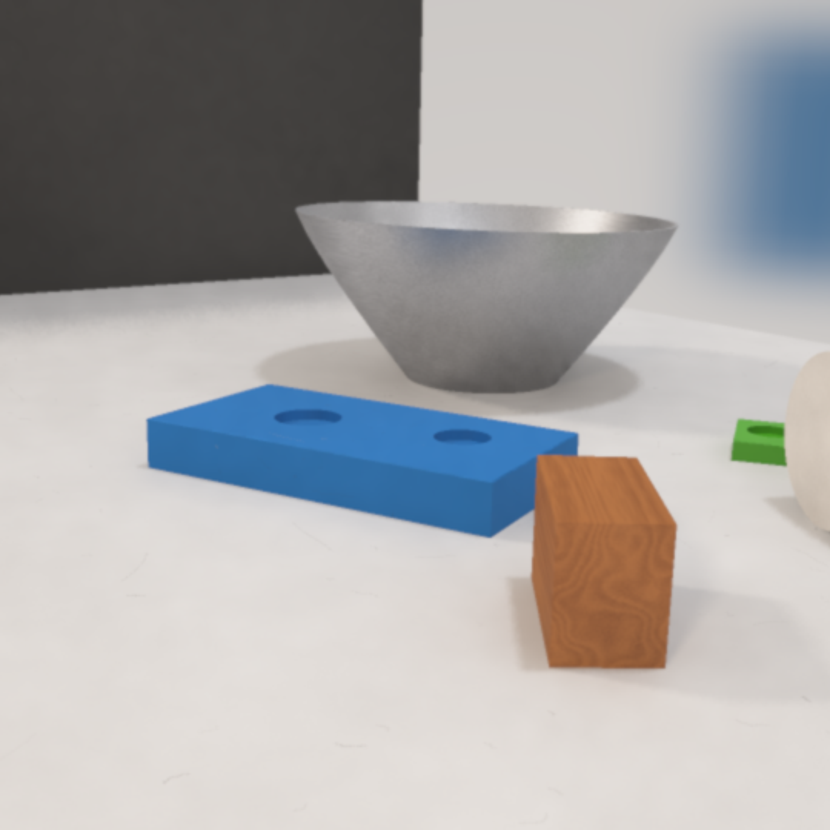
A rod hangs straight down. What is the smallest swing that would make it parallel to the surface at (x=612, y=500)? 90 deg.
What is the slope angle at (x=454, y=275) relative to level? 58 deg.
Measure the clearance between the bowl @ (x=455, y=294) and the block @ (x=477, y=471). 3.3 inches.
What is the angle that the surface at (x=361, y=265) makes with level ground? 59 deg.
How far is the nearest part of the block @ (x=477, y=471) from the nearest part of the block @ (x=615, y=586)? 1.5 inches.
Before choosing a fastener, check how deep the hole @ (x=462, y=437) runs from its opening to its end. 0.2 inches.
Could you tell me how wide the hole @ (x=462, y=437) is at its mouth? 0.9 inches.
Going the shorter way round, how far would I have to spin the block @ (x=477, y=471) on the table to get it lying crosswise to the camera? 30 deg.
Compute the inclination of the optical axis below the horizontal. 14 deg.
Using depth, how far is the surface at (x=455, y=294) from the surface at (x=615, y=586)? 11.5 inches.
